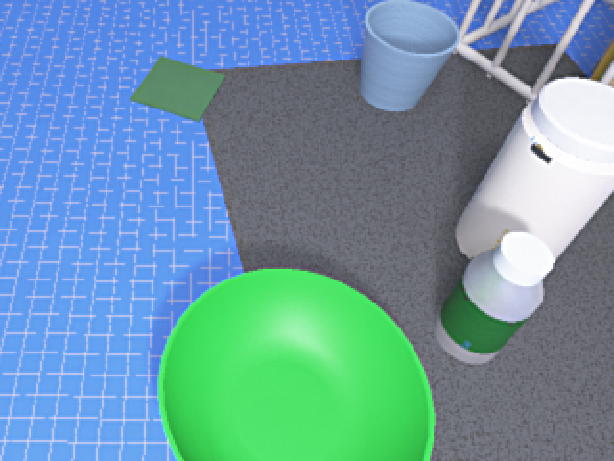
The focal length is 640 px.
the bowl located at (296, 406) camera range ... 43.2 centimeters
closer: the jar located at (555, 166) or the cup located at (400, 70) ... the jar
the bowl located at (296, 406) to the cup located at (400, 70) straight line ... 30.3 centimeters
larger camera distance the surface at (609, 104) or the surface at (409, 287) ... the surface at (409, 287)
